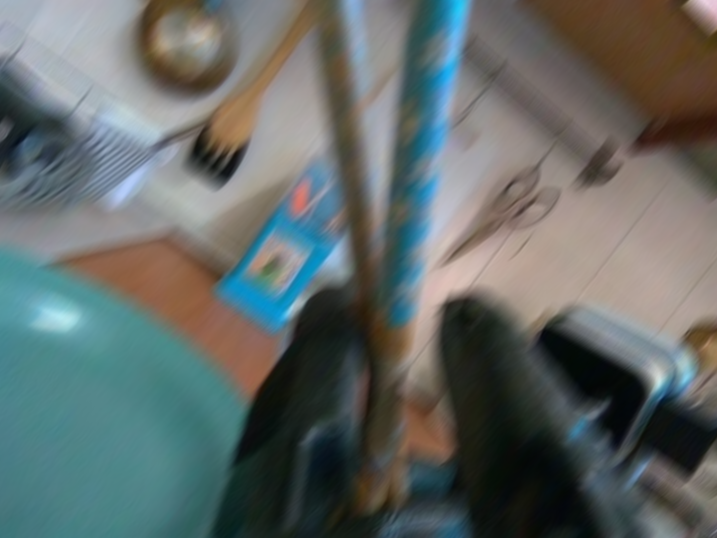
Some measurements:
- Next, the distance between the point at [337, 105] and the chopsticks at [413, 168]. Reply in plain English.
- Taking depth into account, the point at [337, 105] and the chopsticks at [413, 168] are 1.6 cm apart.
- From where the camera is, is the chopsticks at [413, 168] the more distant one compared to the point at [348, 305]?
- nope
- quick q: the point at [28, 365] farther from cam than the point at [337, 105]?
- yep
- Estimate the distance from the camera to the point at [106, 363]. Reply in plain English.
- The estimated depth of the point at [106, 363] from the camera is 27.7 cm.
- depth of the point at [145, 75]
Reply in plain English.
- The estimated depth of the point at [145, 75] from the camera is 69.3 cm.
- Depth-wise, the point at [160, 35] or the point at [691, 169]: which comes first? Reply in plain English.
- In the comparison between the point at [160, 35] and the point at [691, 169], the closer to the camera is the point at [160, 35].
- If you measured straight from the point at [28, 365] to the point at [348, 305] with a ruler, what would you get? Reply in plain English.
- The point at [28, 365] and the point at [348, 305] sit about 23.1 cm from each other.
